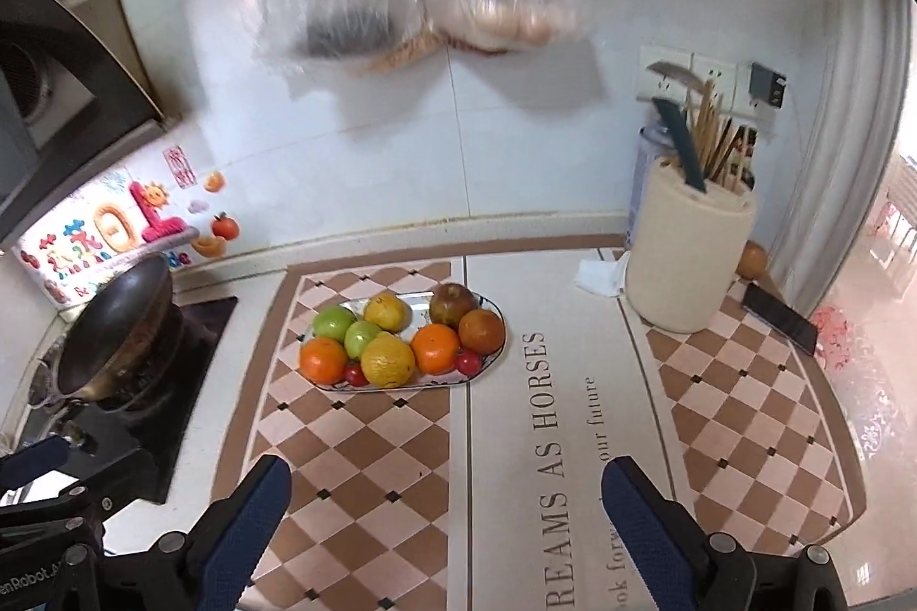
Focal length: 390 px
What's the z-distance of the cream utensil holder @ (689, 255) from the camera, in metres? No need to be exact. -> 0.40 m.
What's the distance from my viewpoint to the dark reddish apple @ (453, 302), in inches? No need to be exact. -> 19 in.
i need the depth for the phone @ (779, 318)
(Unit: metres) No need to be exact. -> 0.46 m.
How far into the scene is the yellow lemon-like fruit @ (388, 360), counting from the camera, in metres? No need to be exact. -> 0.44 m.
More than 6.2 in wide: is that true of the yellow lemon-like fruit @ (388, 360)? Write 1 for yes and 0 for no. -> 0
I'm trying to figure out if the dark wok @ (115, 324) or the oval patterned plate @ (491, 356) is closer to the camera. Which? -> The oval patterned plate.
